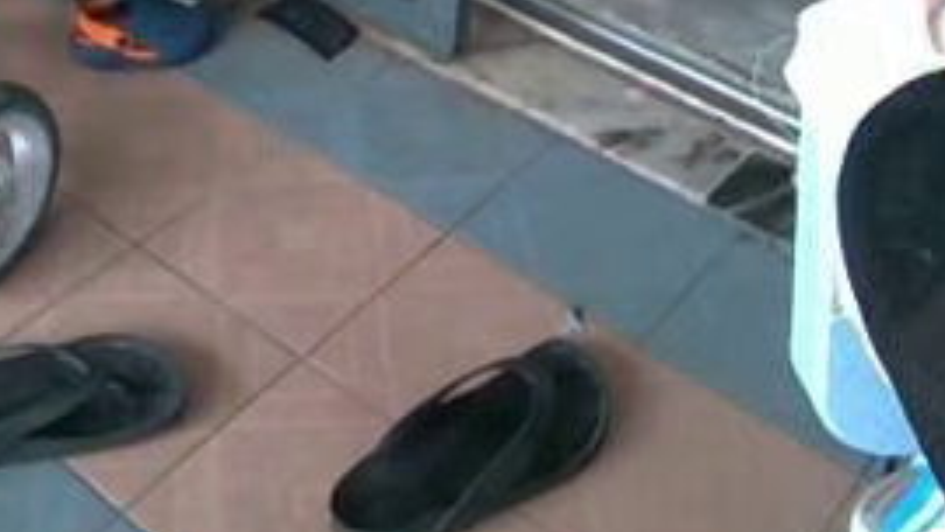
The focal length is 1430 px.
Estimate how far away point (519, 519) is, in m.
0.990
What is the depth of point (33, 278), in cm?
115.7
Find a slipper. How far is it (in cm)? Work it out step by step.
Location: (519, 421)
Edges: (332, 519), (604, 383)
Size in the image = √((604 - 332)² + (519 - 383)²) = 304 px
Real size ≈ 22.5 cm
Distance = focal length × real size / size in the image = 1430 × 22.5 / 304 = 105.8 cm
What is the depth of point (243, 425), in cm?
105.2
